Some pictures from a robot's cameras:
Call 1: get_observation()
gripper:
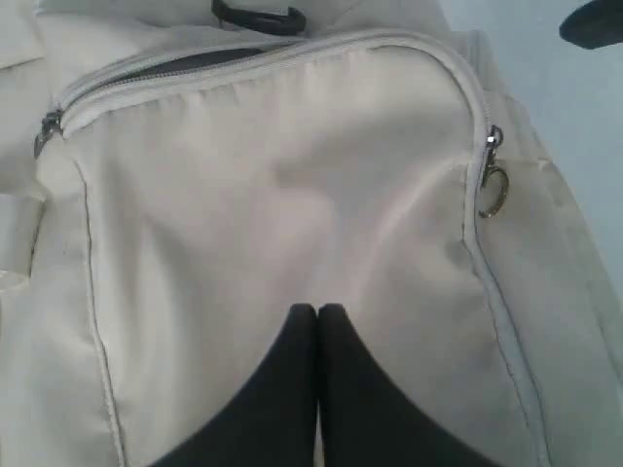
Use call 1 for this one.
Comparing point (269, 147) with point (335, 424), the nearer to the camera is point (335, 424).
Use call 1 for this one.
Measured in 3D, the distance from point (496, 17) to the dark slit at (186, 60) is 0.27 metres.
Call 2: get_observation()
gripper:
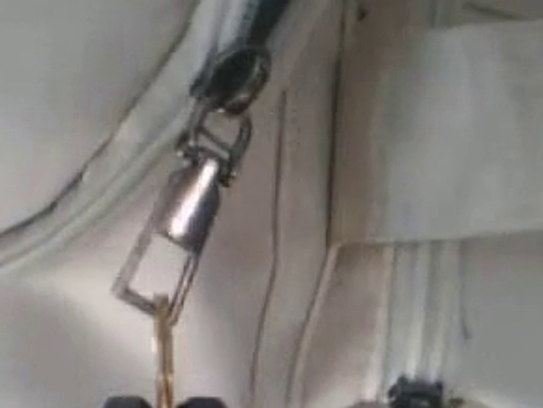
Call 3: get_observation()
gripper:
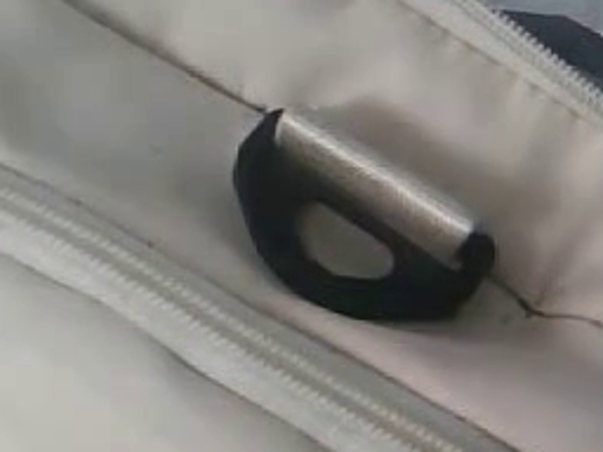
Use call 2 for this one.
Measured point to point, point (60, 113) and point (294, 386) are 0.06 metres apart.
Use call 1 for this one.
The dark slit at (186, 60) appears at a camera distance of 0.23 metres.
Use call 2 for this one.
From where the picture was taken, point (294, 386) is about 0.16 metres away.
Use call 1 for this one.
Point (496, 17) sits 0.38 metres from the camera.
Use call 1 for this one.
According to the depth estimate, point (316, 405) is 0.09 metres from the camera.
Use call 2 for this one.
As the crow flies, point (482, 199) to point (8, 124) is 0.08 metres.
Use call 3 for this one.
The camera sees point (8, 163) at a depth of 0.19 metres.
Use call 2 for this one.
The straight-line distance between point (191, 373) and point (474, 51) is 0.08 metres.
